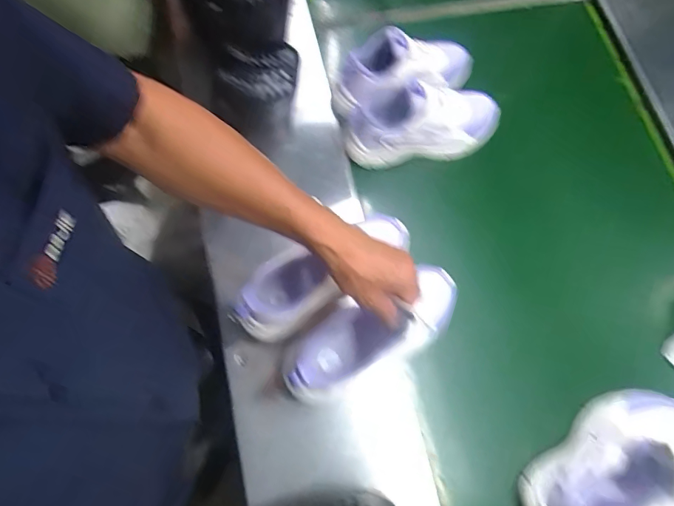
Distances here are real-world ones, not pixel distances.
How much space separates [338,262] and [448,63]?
1.632 ft

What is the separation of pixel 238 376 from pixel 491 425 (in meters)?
0.526

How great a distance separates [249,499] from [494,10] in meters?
0.956

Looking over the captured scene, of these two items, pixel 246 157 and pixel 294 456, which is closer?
pixel 246 157

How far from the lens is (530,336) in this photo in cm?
80.6

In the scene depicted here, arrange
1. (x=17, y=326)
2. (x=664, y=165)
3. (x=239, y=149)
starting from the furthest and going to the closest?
(x=664, y=165) → (x=239, y=149) → (x=17, y=326)

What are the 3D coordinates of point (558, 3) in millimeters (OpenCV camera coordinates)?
(432, -487, 868)

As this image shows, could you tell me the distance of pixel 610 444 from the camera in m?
0.557

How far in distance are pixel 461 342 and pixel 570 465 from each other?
1.122 feet

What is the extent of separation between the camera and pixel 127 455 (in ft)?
1.052

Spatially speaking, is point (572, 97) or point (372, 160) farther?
point (572, 97)

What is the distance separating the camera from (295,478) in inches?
23.10

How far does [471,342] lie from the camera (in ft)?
2.863

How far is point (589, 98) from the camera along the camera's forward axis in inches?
33.20

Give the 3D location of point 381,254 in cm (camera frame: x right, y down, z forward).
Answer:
(4.6, 0.1, 45.3)

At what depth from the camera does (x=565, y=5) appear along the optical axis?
0.863 meters

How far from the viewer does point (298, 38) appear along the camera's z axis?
882mm

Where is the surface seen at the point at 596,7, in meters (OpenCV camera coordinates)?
(0.511, -0.483, 0.876)

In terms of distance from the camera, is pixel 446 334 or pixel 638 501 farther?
pixel 446 334

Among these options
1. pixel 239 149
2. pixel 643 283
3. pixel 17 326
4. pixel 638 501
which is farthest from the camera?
pixel 643 283

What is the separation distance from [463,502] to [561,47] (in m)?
0.900

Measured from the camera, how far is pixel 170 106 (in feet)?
1.231

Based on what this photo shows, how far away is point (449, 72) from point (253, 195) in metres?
0.514
